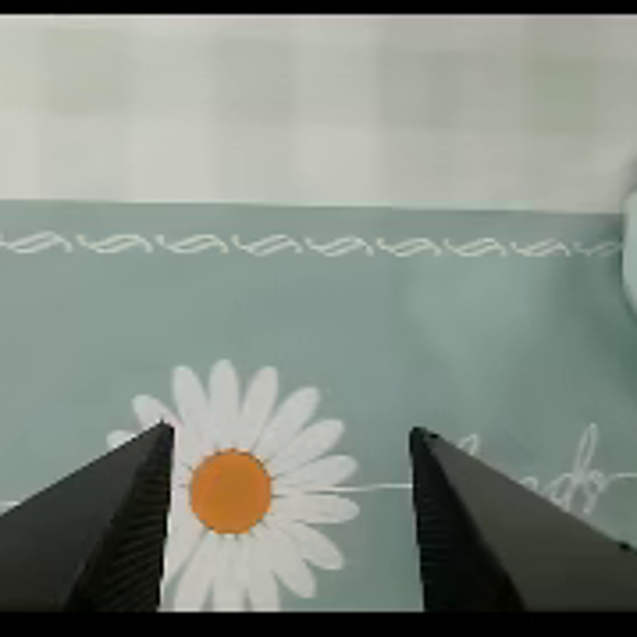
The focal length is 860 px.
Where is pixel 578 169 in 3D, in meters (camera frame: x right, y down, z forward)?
(0.132, -0.076, 0.438)

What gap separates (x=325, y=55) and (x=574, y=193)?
0.144 meters

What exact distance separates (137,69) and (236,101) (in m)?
0.047

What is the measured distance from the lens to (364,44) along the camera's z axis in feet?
1.361

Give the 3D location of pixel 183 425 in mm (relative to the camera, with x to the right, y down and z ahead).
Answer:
(-61, 48, 382)

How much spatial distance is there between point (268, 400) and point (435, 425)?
0.082 metres

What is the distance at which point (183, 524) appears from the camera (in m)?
0.378

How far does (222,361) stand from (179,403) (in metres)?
0.027

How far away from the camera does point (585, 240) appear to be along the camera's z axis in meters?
0.436

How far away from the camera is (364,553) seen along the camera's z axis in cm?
39.7

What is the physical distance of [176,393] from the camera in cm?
38.2

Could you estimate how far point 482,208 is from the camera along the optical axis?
16.70 inches

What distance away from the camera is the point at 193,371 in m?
0.385

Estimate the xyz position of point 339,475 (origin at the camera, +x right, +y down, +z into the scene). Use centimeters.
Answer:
(1.0, 7.3, 39.7)

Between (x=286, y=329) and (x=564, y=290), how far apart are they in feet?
0.472

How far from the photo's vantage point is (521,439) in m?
0.419

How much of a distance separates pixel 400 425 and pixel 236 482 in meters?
0.082

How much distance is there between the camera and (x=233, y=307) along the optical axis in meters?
0.391
